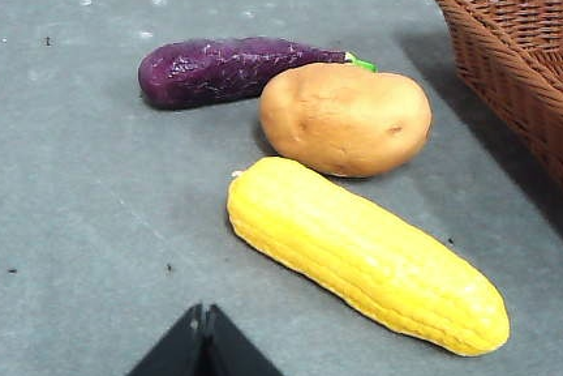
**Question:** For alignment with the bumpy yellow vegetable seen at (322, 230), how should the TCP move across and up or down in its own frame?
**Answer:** The sideways and vertical offset from the gripper's axis to the bumpy yellow vegetable seen at (322, 230) is 5.1 cm right and 2.7 cm down.

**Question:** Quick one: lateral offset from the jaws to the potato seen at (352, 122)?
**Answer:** Roughly 7.7 cm right for the potato seen at (352, 122).

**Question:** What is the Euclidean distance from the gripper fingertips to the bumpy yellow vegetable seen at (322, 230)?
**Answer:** The fingertips are 13.2 cm from the bumpy yellow vegetable seen at (322, 230).

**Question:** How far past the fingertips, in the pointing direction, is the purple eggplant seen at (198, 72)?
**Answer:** The purple eggplant seen at (198, 72) is 26.4 cm ahead.

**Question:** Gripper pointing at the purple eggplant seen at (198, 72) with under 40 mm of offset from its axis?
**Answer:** Yes

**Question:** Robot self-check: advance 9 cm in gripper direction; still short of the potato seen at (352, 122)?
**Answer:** Yes

